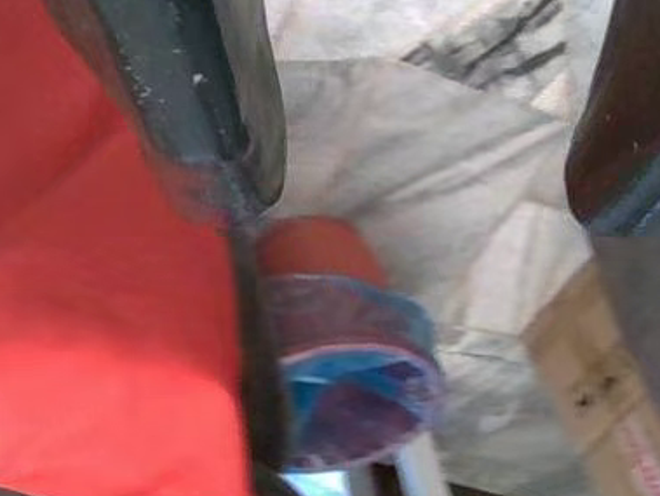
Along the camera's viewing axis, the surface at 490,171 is ninety-five centimetres out.
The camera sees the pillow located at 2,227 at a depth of thirty-seven centimetres.
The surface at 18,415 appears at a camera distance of thirty-five centimetres.
